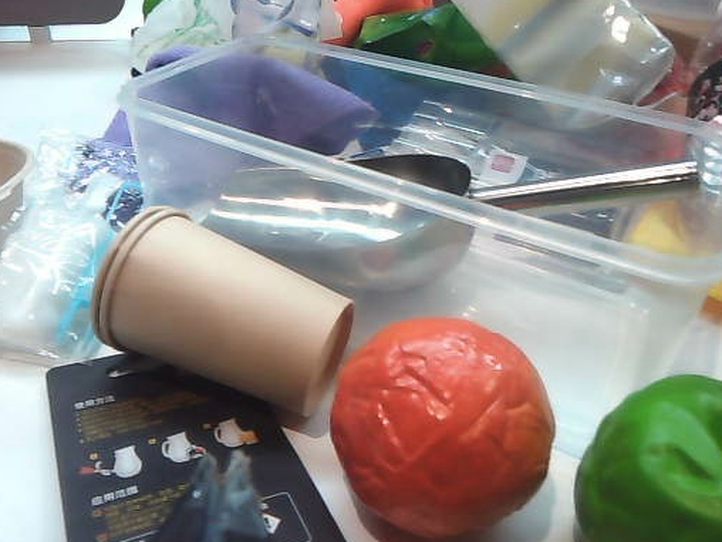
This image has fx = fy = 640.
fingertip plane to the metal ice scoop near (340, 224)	18.4 cm
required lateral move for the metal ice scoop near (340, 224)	Right
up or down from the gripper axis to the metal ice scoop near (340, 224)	Down
